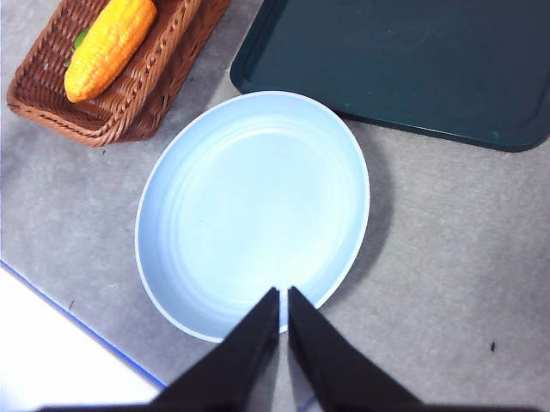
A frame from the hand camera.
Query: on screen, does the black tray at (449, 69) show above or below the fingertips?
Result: above
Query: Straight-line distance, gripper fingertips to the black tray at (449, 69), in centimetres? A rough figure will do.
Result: 25 centimetres
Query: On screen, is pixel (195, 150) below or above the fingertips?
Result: above
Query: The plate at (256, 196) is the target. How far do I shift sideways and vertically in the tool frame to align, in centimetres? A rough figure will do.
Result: left 2 centimetres / down 4 centimetres
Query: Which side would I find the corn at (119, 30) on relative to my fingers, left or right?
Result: left
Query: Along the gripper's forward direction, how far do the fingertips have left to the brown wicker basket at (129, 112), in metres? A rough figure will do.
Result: 0.23 metres
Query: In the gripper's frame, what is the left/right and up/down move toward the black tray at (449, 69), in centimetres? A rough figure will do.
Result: right 13 centimetres / up 6 centimetres
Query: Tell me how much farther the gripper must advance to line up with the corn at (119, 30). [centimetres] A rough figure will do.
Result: 34 centimetres
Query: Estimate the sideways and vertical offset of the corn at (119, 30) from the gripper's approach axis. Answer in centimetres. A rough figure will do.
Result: left 17 centimetres / up 10 centimetres
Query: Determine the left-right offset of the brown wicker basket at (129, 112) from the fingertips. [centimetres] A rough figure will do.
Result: left 13 centimetres
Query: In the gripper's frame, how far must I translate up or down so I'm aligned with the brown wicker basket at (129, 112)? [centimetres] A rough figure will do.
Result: up 3 centimetres
